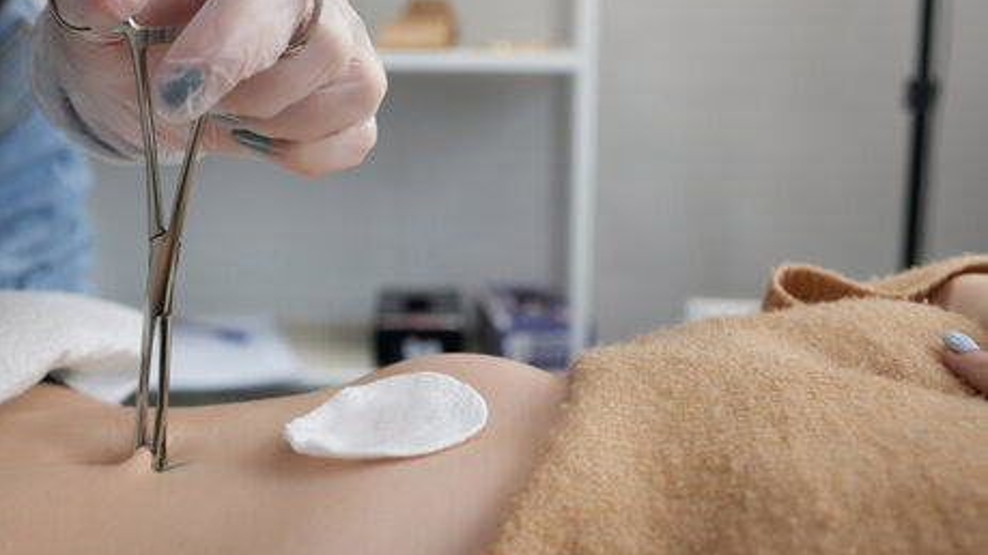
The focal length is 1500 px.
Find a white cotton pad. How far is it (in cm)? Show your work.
Position in the image: (390, 418)
Edges: (287, 435), (485, 403)
Apparent size = sqrt((485 - 287)^2 + (435 - 403)^2) = 201 px
Real size ≈ 6.2 cm
Distance from the camera = focal length * real size / apparent size = 1500 * 6.2 / 201 = 46.3 cm
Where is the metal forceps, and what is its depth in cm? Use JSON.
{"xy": [156, 224], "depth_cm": 46.7}
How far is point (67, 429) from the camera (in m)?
0.49
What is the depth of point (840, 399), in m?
0.43
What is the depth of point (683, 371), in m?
0.45
